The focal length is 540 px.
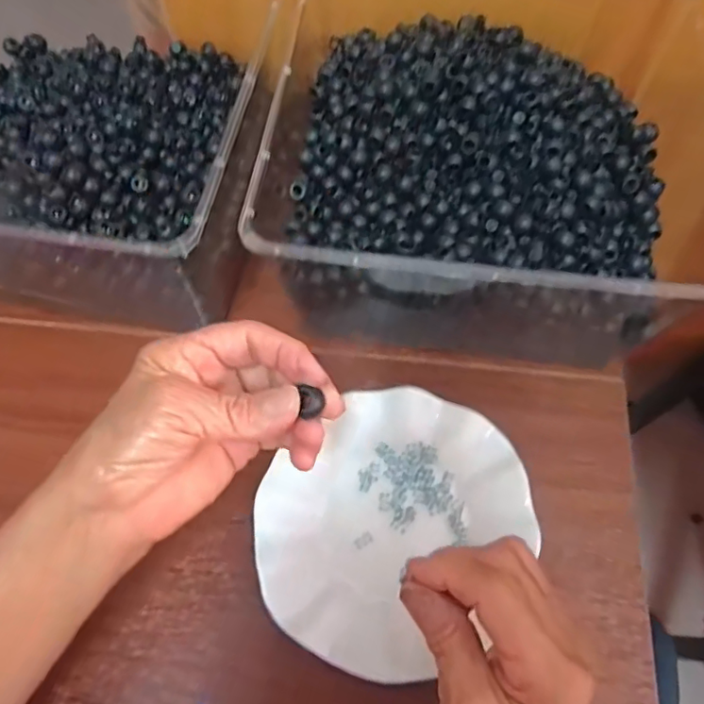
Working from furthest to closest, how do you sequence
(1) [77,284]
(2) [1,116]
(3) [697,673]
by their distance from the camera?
(3) [697,673] > (2) [1,116] > (1) [77,284]

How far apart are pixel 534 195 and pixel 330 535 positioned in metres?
0.27

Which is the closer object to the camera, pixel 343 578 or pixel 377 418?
pixel 343 578

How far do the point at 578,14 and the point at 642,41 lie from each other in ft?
0.23

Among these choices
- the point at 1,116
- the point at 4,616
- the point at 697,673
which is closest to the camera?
the point at 4,616

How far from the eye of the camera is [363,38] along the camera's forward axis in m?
0.48

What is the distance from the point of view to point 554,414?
16.13 inches

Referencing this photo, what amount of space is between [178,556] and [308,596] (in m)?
0.10

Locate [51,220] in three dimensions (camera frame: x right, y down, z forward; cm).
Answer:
(-21.4, -9.3, 39.0)

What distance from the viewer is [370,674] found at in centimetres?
32.0

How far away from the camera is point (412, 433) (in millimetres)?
398

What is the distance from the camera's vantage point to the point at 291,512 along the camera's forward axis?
1.214ft

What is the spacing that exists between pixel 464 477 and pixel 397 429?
0.191 feet

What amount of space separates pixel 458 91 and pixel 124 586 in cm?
42.9

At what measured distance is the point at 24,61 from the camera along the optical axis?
51.3cm

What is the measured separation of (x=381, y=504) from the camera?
380 mm

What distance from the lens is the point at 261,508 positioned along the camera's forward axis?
0.36 m

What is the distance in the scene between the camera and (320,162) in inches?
16.05

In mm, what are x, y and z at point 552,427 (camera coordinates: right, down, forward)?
(151, 58, 408)

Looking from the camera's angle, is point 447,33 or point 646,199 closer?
point 646,199

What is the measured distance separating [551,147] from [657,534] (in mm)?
783

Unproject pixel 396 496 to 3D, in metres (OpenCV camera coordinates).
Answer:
(0.032, 0.103, 0.382)

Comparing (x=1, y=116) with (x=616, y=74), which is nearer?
(x=1, y=116)
